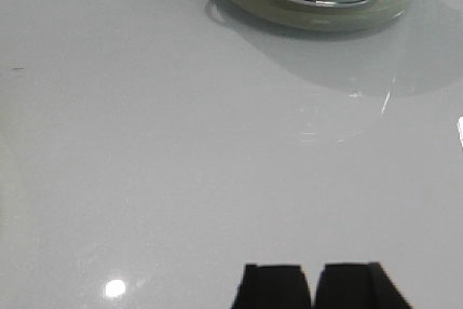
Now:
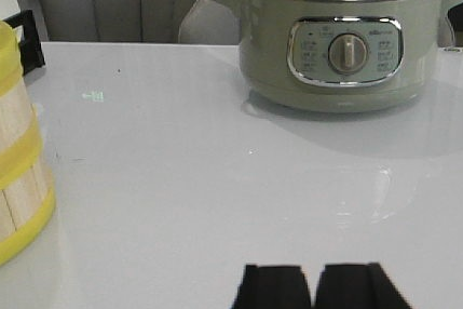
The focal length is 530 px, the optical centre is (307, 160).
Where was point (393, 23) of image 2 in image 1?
out of view
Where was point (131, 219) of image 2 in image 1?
[78, 155]
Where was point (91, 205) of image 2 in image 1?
[34, 133]
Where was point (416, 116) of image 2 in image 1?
[395, 38]
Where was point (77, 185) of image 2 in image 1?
[17, 104]
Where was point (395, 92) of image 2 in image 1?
[377, 13]
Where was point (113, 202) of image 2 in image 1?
[59, 130]
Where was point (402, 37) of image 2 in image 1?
out of view
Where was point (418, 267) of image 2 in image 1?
[377, 233]
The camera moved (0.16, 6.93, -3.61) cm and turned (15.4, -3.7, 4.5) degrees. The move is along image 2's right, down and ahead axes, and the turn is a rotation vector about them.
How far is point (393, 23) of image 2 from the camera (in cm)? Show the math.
In image 1: out of view, so can't triangulate
Estimated depth ≈ 55.3 cm
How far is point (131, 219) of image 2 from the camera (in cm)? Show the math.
In image 1: (78, 155)
Lens distortion: small
Corrected for the turn = (78, 155) rotated by (-15.4, 3.7, -4.5) degrees = (116, 316)
Parallax in y = 316 - 219 = 97 px
Pixels from centre = 316 - 160 = 156 px
Depth = (focal length · move down - pixels from centre · move ahead) / parallax = (530 · 6.93 - 156 · (-3.61)) / 97 = (3672.9 - (-563.16)) / 97 = 4236.06 / 97 = 43.7 cm
